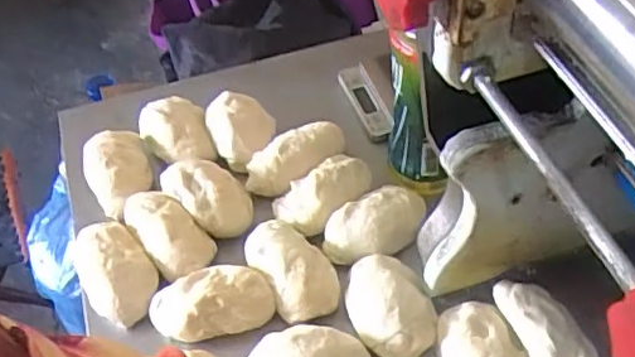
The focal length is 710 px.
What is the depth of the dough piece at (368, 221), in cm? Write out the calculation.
Edge pixels: (323, 251), (425, 201)
Real size ≈ 9.7 cm
Apparent size = √((425 - 323)² + (251 - 201)²) = 114 px
Distance from the camera = focal length × real size / apparent size = 710 × 9.7 / 114 = 60.4 cm
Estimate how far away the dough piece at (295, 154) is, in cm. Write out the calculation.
Edge pixels: (246, 189), (339, 126)
Real size ≈ 10.4 cm
Apparent size = √((339 - 246)² + (189 - 126)²) = 112 px
Distance from the camera = focal length × real size / apparent size = 710 × 10.4 / 112 = 65.9 cm
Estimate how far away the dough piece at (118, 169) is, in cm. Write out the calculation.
Edge pixels: (118, 130), (118, 220)
Real size ≈ 8.4 cm
Apparent size = 220 - 130 = 90 px
Distance from the camera = focal length × real size / apparent size = 710 × 8.4 / 90 = 66.3 cm
